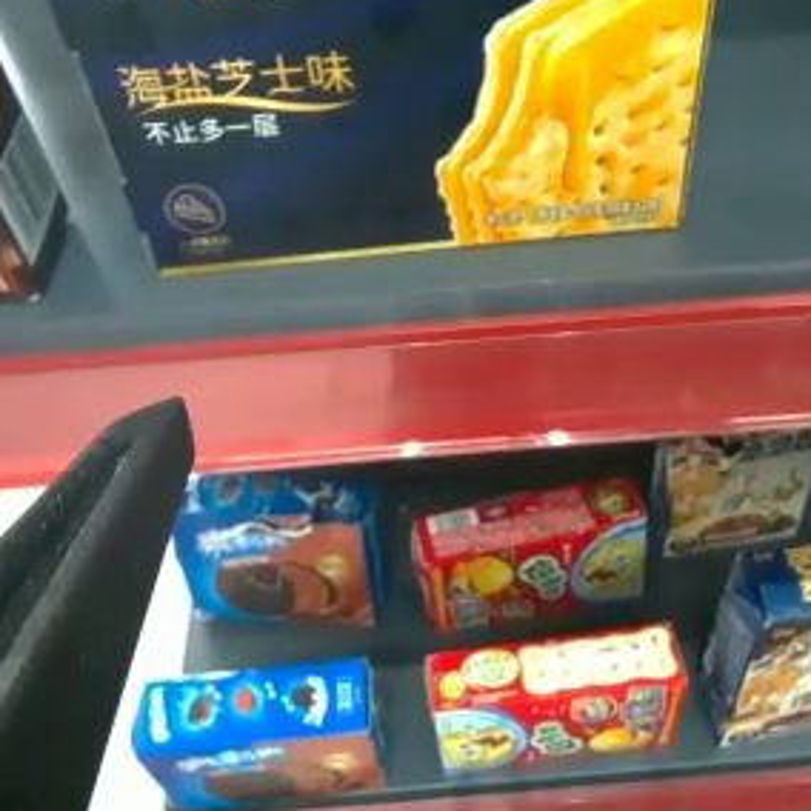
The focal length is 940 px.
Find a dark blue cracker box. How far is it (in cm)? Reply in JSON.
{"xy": [255, 738], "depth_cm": 50.9}
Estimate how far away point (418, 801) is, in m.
0.566
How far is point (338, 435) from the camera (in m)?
0.271
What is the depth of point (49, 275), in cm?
26.9
